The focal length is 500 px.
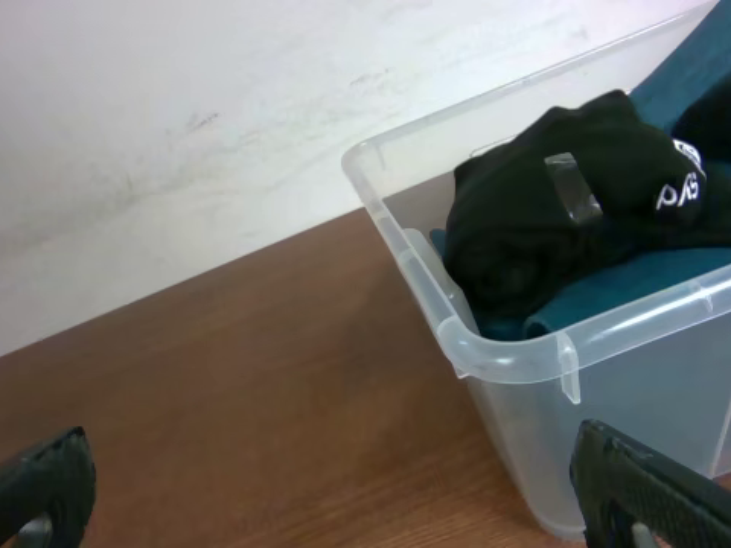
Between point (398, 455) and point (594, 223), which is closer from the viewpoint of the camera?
point (594, 223)

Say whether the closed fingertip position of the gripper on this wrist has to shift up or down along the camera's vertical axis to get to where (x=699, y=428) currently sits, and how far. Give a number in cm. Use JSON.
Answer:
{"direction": "down", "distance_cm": 2.8}

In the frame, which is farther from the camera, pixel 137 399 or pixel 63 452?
pixel 137 399

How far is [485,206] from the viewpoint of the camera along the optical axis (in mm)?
254

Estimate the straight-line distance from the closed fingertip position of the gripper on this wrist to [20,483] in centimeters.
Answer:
5.1

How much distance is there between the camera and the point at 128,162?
0.545 meters

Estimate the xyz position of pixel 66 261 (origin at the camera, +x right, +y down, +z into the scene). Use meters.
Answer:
(-0.363, -0.016, 0.576)

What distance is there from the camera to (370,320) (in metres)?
0.423

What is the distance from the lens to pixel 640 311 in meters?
0.152

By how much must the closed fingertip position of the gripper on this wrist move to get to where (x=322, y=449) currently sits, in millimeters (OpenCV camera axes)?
(-22, 81, 227)

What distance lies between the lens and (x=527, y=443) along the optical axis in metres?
0.192

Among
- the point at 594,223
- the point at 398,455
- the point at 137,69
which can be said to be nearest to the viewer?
the point at 594,223

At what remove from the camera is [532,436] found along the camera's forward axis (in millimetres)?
186

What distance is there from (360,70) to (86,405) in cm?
45.1

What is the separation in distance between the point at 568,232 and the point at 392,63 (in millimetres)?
409

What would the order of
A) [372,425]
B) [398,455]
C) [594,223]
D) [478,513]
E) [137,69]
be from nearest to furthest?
[594,223] < [478,513] < [398,455] < [372,425] < [137,69]

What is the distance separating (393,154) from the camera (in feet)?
1.249

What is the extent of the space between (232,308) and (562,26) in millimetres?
498

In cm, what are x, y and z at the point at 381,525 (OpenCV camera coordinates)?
(0.8, 13.5, 26.5)

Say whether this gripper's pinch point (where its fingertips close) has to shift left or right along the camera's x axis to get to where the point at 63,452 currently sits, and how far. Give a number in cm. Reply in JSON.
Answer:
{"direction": "left", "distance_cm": 4.6}

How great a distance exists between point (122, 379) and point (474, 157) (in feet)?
1.257

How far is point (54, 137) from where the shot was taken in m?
0.518

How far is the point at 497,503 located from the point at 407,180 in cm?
23.7

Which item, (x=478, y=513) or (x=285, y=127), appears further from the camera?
(x=285, y=127)

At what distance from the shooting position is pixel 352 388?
36.0cm

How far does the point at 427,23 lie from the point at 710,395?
48.7cm

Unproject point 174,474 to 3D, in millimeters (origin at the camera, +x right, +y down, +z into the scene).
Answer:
(-136, 143, 342)
